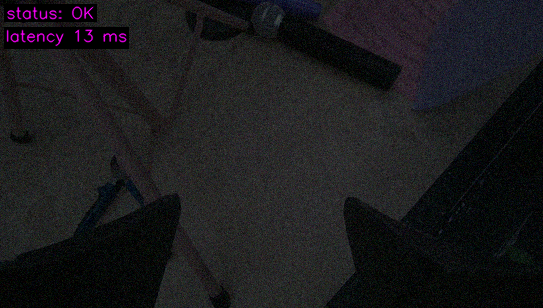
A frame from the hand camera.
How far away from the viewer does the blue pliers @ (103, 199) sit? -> Roughly 34 centimeters
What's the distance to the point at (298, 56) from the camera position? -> Roughly 43 centimeters
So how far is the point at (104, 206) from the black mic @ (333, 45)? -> Roughly 37 centimeters
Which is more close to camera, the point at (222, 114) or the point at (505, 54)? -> The point at (505, 54)
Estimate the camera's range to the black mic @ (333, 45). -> Roughly 39 centimeters
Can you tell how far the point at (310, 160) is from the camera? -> Roughly 37 centimeters
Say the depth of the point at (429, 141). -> Roughly 37 centimeters
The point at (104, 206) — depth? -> Roughly 34 centimeters
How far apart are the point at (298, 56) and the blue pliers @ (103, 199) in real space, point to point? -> Roughly 34 centimeters
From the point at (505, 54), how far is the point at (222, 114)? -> Roughly 34 centimeters
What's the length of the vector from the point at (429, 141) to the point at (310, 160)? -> Roughly 17 centimeters
